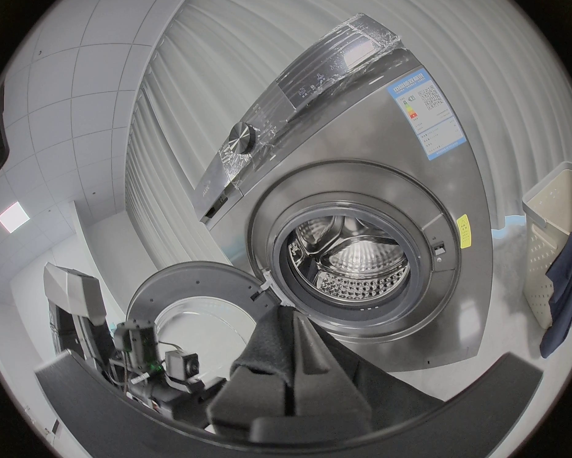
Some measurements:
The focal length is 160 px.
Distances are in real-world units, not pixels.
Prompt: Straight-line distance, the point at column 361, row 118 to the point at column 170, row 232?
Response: around 2.329 meters

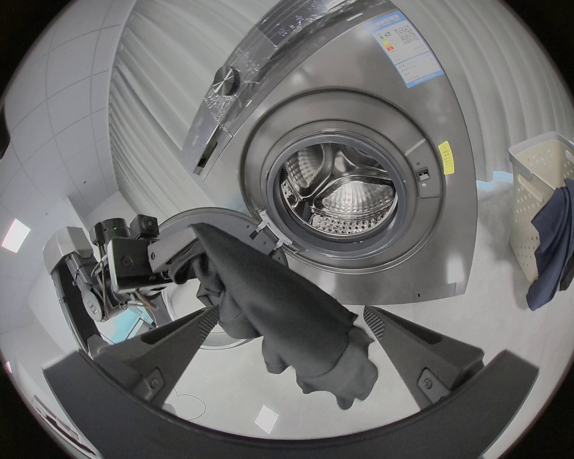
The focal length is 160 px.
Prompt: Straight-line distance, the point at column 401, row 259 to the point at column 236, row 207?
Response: around 0.489 meters

